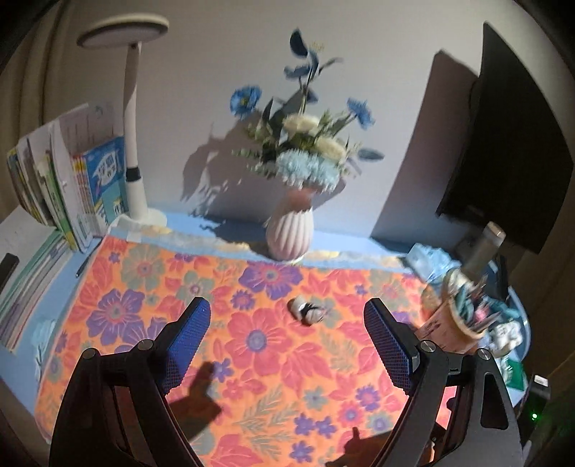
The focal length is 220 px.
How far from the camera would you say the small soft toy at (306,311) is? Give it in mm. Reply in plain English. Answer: Somewhere near 333 millimetres.
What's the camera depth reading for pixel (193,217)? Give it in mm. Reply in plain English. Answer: It's roughly 518 millimetres from the lens.
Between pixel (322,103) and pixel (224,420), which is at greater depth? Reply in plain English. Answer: Pixel (322,103).
